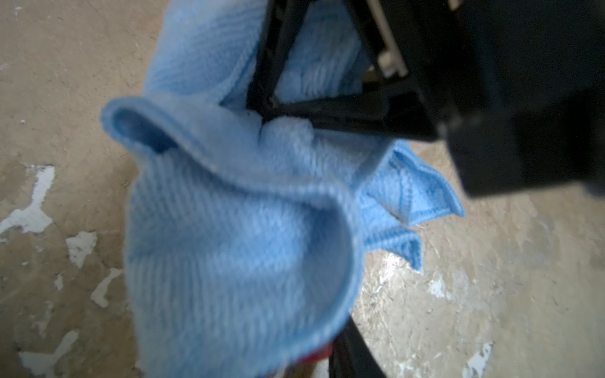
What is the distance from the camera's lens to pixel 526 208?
0.132 metres

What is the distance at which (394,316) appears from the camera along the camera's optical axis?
0.352 feet

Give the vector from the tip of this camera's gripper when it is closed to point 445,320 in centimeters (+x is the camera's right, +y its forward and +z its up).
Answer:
(7.5, 1.4, -1.5)

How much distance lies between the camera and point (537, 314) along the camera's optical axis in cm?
11.5

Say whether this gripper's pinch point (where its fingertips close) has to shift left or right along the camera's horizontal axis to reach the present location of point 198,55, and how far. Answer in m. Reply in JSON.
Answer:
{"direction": "left", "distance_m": 0.036}

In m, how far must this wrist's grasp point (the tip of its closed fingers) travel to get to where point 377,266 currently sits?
0.045

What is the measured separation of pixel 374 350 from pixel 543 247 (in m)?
0.119

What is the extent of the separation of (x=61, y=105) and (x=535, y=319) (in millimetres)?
286

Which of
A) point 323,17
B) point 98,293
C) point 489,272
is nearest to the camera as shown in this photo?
point 323,17

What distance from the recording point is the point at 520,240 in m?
0.126

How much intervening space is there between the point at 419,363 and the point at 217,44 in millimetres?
157

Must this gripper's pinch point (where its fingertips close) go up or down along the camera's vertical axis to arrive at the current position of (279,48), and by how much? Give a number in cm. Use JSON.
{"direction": "up", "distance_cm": 9.3}

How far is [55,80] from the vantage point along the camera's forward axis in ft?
0.409

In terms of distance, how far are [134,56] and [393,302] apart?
8.06 inches

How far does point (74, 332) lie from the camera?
93 millimetres

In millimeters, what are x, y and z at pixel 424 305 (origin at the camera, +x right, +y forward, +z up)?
(65, 110, -58)

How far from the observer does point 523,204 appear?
132mm

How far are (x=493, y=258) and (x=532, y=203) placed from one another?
0.048 meters

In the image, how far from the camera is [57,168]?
0.111m

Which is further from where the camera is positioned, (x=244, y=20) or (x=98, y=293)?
(x=98, y=293)

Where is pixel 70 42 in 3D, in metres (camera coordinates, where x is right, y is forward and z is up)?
(-0.145, 0.133, 0.085)

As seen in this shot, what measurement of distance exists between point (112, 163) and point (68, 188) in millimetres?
22

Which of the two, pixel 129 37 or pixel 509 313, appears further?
pixel 129 37

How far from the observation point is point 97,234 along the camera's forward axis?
104 millimetres

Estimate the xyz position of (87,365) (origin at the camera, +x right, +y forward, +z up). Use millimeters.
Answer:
(-91, 90, -72)

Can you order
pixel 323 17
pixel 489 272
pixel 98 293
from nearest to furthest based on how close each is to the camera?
pixel 323 17 → pixel 98 293 → pixel 489 272

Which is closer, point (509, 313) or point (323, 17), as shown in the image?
point (323, 17)
